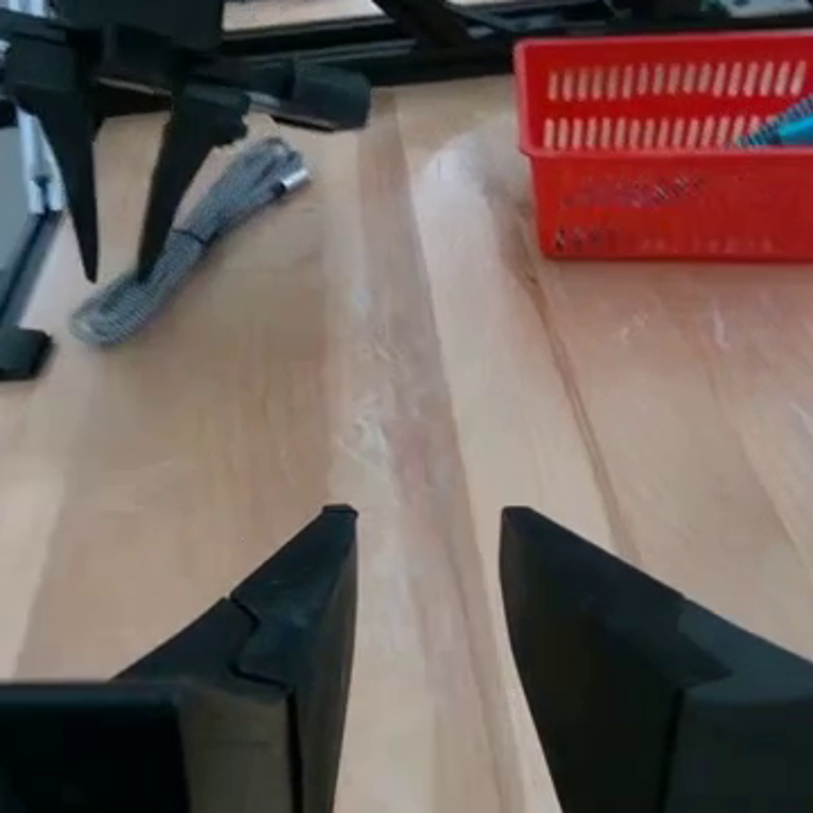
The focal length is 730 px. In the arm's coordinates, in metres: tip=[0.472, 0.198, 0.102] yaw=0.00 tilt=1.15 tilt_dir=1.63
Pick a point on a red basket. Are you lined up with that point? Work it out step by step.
Red basket: at (640, 105)
Spot straight below the gripper: (448, 780)
Error right in the image ≈ 0.120 m
Error up in the image ≈ 0.297 m
Image right, in the arm's axes = (cos(yaw), sin(yaw)) = (cos(0.00), sin(0.00)) = (1.000, 0.000)
Image up, in the arm's axes = (-sin(yaw), cos(yaw)) = (0.000, 1.000)
Move = error right × image right + error up × image up = 0.120 × (1.000, 0.000) + 0.297 × (0.000, 1.000) = (0.120, 0.297) m
Target = tip + move = (0.472, 0.198) + (0.120, 0.297) = (0.592, 0.495) m
Length of the move = √(0.120² + 0.297²) = 0.320 m
Lined up (within 0.02 m)? 0.320 ≥ 0.02, so no
